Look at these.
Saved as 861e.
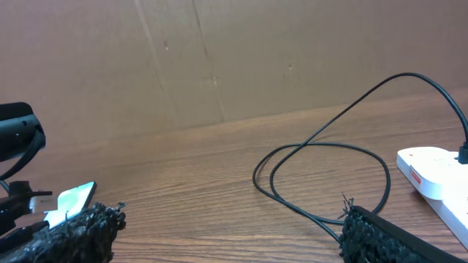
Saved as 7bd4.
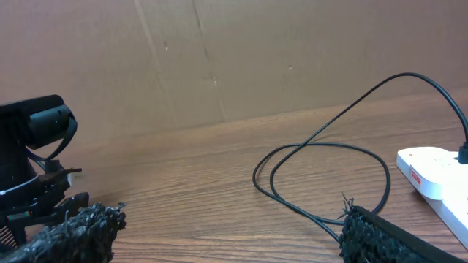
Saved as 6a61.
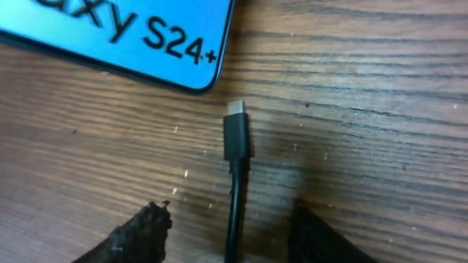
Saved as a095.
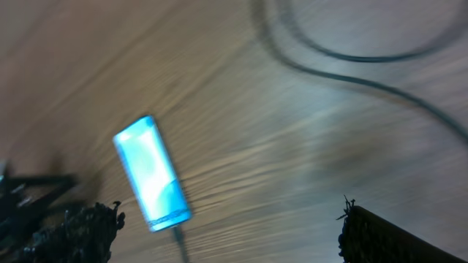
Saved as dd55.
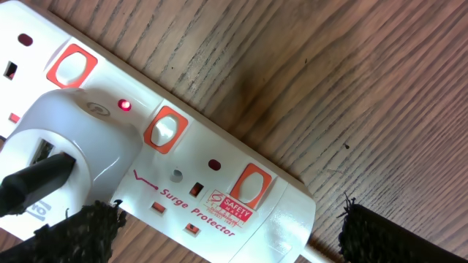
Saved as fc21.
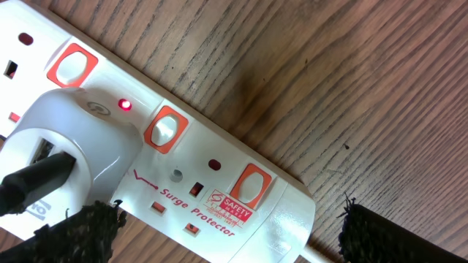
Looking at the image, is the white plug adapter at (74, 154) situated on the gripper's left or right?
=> left
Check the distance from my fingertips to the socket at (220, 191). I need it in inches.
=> 1.3 in
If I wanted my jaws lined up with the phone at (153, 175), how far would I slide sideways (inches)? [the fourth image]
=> left by 4.4 in
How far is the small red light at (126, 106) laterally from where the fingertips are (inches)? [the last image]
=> left by 2.1 in
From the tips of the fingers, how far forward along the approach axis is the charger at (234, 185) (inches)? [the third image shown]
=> 0.6 in
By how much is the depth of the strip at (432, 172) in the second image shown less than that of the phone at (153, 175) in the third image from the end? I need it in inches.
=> 2.8 in
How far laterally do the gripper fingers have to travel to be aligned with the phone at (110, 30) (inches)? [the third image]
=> left by 1.2 in
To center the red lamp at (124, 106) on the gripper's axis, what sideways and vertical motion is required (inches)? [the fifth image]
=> left by 2.1 in, then up by 1.3 in
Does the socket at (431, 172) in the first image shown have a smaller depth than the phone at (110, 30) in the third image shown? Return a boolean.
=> false
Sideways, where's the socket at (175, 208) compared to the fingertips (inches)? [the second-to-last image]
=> left by 1.2 in
